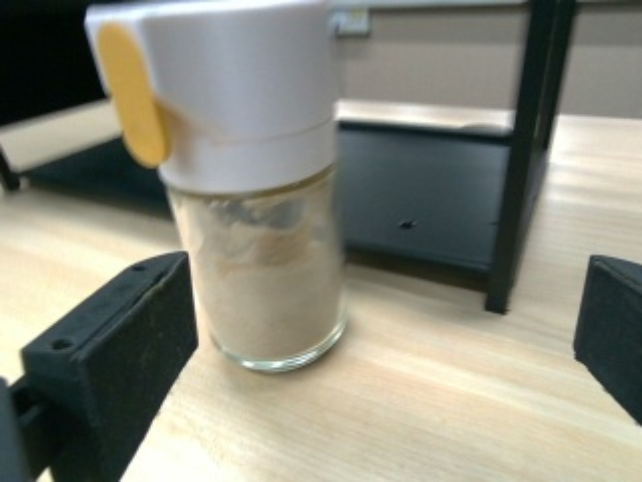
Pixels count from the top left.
How far is point <263, 231> from where the picture was taken? Say it as you would aloud.
Fourteen centimetres.

Determine the distance from point <227, 454> to point <263, 231>. Say it as you would aloud.
Eight centimetres.

how far is point <271, 346> from point <576, 384> in real life
Say it as you would aloud.
Twelve centimetres.

